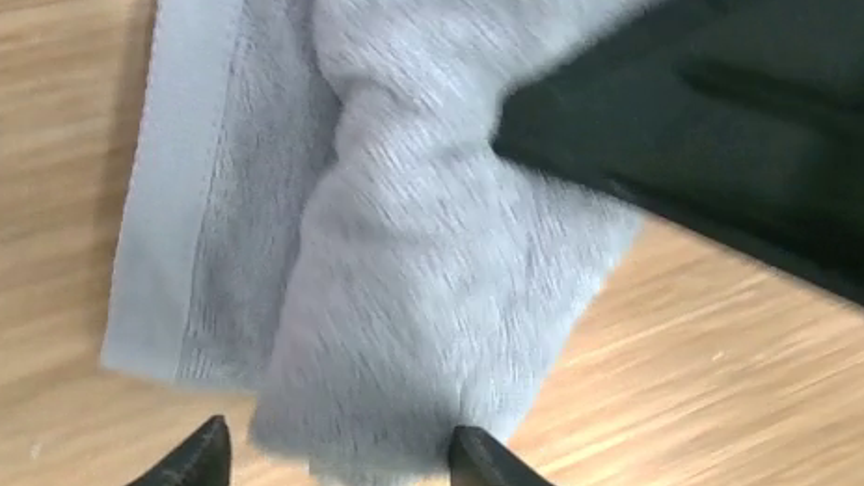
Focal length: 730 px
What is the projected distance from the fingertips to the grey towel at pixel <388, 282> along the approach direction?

About 18 millimetres

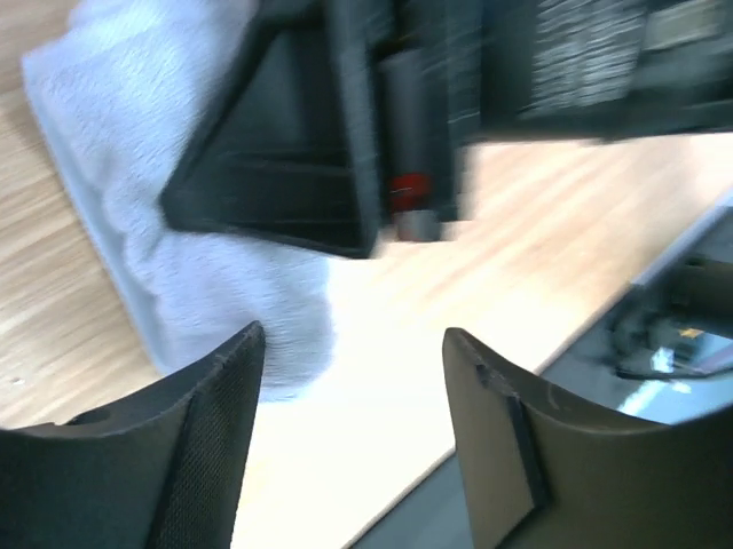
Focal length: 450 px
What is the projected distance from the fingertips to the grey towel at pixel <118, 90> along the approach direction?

About 49 millimetres

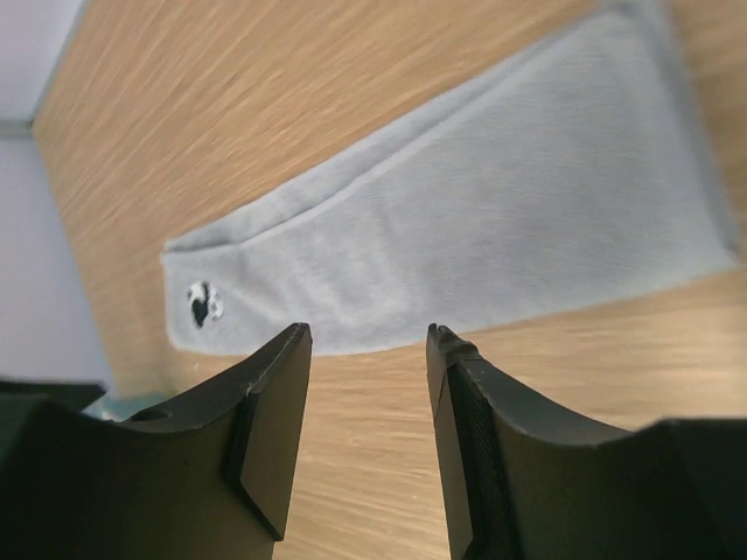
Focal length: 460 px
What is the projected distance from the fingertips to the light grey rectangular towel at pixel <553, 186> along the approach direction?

About 99 millimetres

